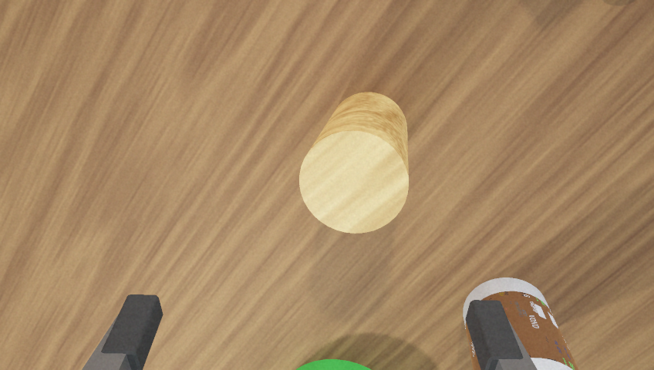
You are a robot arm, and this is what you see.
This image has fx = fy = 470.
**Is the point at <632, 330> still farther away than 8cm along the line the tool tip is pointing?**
yes

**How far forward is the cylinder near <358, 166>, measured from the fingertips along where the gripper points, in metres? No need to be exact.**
Around 0.08m to go.

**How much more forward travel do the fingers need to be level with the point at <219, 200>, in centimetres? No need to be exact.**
About 17cm.

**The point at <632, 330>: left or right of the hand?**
Right!

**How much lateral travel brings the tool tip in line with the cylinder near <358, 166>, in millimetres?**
15mm to the right, more or less.

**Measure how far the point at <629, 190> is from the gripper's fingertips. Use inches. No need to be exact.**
approx 9in

